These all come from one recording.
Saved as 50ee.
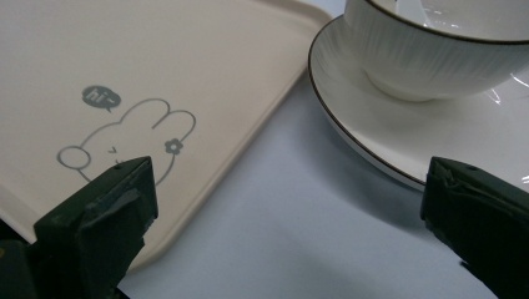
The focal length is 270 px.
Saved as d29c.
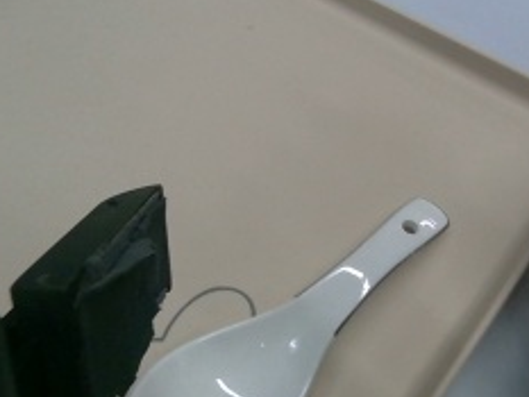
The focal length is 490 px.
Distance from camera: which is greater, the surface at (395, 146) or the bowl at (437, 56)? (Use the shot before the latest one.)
surface at (395, 146)
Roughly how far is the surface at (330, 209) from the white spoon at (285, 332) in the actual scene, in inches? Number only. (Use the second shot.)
2.2
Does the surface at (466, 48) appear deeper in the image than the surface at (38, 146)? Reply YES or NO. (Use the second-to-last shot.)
NO
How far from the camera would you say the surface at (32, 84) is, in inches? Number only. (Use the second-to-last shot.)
7.8
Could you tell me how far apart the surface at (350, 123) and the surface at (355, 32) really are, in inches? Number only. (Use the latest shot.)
2.5
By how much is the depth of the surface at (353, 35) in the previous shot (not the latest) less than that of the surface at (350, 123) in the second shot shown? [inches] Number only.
2.4
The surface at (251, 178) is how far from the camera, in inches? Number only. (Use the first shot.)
6.2
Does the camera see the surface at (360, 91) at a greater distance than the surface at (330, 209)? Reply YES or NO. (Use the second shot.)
YES
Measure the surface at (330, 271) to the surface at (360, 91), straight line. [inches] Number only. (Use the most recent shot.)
3.9
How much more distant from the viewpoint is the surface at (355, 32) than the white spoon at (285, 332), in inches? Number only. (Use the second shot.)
3.5
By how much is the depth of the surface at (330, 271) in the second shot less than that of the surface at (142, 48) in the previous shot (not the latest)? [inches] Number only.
1.9
